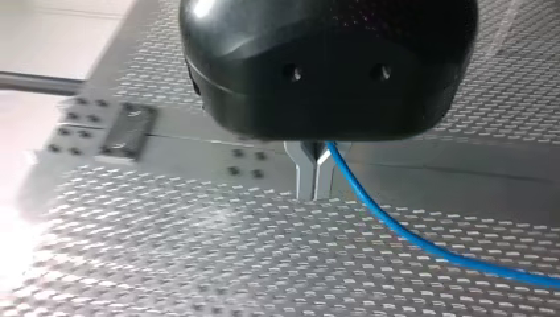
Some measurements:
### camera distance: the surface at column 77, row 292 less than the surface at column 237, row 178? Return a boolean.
true

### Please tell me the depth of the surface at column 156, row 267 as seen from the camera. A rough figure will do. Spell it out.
four hundred thirty-four millimetres

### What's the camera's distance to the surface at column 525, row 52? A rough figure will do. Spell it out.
six hundred sixty-eight millimetres

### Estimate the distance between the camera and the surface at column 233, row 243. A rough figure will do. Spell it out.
four hundred fifty-two millimetres

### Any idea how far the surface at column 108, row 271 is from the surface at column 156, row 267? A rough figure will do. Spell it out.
fifty millimetres

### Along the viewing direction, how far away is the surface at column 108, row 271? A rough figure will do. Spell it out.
four hundred thirty-one millimetres

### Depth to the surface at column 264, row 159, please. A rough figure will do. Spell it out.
five hundred twenty-five millimetres

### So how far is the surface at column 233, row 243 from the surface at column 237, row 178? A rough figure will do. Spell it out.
ninety millimetres

